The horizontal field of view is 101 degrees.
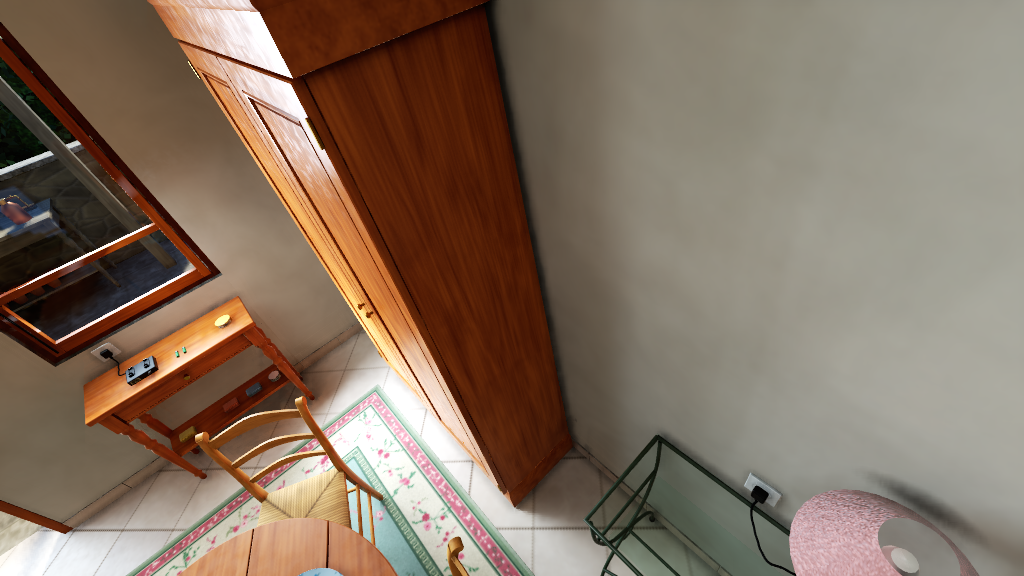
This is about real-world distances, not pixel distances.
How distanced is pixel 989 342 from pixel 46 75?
287.5cm

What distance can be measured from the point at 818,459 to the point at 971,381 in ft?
1.34

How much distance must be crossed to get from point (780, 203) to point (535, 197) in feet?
2.08

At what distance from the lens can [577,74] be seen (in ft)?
2.72

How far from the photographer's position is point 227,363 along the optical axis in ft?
8.62

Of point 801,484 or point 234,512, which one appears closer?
point 801,484

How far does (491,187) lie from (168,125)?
1825 mm

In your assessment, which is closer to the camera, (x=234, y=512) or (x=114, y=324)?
(x=114, y=324)

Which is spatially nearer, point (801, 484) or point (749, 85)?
point (749, 85)

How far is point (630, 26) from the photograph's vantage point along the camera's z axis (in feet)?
2.28

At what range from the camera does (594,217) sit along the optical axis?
1042 millimetres

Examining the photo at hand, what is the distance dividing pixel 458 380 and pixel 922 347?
1.10 m

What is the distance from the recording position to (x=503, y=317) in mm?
1388

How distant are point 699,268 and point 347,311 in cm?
266.7

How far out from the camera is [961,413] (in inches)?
25.72

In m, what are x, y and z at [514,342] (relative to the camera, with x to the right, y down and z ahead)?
(0.009, 0.190, 1.491)

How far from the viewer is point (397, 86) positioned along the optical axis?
2.770 feet

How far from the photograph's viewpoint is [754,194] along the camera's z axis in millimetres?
700

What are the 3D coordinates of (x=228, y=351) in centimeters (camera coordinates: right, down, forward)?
(-151.8, 34.0, 228.5)

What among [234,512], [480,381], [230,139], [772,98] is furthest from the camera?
[234,512]

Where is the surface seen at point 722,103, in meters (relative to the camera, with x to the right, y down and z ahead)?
(0.323, -0.283, 0.654)

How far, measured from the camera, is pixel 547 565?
1876 mm

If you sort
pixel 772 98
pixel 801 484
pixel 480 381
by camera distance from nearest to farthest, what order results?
pixel 772 98
pixel 801 484
pixel 480 381
